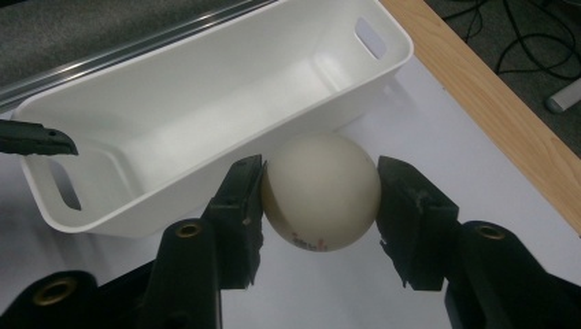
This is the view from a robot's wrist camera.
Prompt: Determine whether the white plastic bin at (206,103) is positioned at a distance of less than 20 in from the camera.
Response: yes

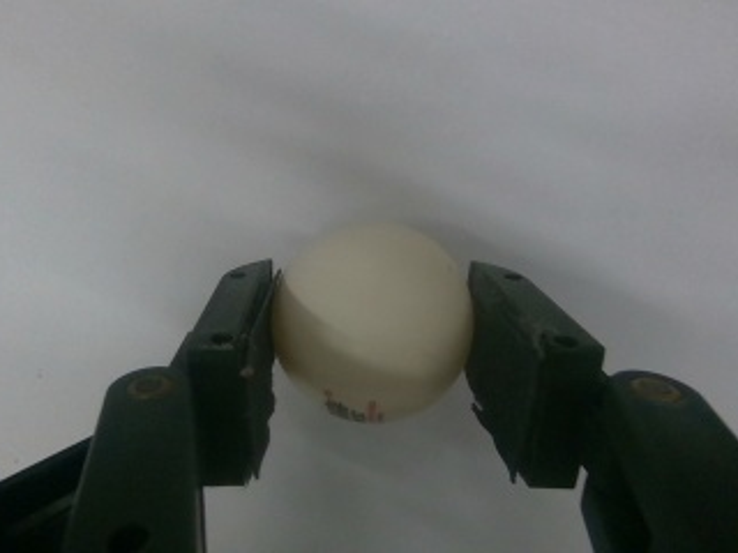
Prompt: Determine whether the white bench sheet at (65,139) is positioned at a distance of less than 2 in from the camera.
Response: no

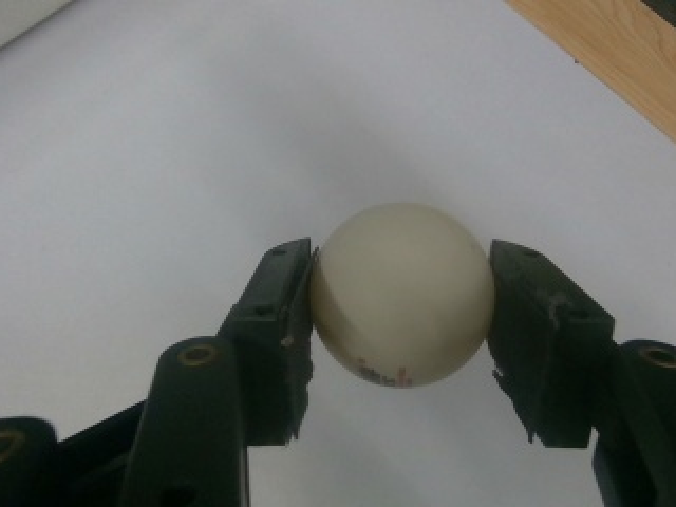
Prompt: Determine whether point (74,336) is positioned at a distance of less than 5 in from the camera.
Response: no

